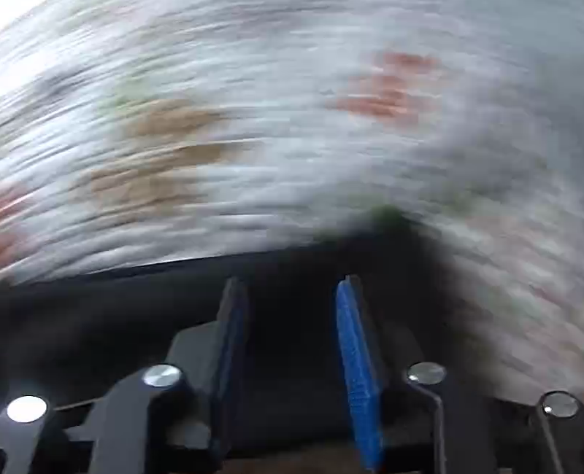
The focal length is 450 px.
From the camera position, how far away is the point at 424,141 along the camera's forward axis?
0.952 ft

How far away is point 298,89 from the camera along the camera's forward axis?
0.345 meters

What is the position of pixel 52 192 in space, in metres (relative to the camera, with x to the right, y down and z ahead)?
(-0.213, -0.034, 0.361)

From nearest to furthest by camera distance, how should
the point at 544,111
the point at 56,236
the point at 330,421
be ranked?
the point at 330,421 < the point at 544,111 < the point at 56,236

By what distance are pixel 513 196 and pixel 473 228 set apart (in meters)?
0.036

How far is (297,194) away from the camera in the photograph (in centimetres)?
30.0

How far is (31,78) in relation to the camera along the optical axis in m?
0.486

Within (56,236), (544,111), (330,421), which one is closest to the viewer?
(330,421)

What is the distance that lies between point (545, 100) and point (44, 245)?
41.2 cm

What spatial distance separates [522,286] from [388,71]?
0.192 m

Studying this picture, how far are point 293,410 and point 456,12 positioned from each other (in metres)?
0.346

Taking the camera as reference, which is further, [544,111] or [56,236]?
[56,236]

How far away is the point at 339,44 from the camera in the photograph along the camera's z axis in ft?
1.182

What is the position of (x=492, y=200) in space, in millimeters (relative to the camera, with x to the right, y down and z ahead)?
(127, -21, 266)

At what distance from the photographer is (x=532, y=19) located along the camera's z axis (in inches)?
12.80

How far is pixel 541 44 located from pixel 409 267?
229mm

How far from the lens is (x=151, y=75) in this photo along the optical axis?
1.332 feet

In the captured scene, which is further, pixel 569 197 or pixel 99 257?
pixel 99 257

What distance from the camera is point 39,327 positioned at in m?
0.300

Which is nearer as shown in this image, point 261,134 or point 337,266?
point 337,266

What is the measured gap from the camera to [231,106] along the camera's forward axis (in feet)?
1.164

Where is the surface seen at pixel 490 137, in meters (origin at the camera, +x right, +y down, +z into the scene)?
(0.135, -0.064, 0.280)

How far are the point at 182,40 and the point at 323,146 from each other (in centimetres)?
22.3
